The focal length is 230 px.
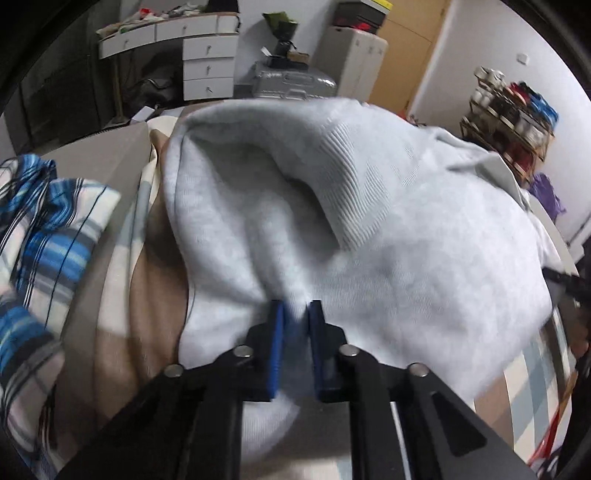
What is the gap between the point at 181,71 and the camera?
1.003 m

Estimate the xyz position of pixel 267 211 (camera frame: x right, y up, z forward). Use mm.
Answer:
(-15, 22, 121)

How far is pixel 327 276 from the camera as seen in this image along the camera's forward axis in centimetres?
12.1

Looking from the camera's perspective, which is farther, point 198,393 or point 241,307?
point 241,307

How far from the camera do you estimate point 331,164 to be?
4.23 inches

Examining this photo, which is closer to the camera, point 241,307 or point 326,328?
point 326,328

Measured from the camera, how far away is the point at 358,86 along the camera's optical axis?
1.229 m

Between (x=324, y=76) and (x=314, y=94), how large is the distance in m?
0.131

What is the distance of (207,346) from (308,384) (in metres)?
0.049

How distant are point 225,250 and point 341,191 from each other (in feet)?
0.219

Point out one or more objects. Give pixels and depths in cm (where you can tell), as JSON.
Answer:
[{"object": "blue plaid shirt", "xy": [48, 228]}, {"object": "light grey sweatshirt", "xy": [406, 259]}, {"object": "silver suitcase", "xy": [292, 83], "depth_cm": 102.2}, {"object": "bed stand white drawers", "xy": [209, 63]}]

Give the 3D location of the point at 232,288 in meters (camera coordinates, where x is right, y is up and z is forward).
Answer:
(-0.031, -0.018, 0.109)

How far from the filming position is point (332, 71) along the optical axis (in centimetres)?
120.8

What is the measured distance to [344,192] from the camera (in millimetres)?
110

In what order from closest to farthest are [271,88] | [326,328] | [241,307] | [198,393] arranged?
[198,393] → [326,328] → [241,307] → [271,88]

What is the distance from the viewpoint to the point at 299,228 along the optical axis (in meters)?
0.123

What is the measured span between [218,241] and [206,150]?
0.199ft

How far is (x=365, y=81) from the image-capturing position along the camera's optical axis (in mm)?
1203
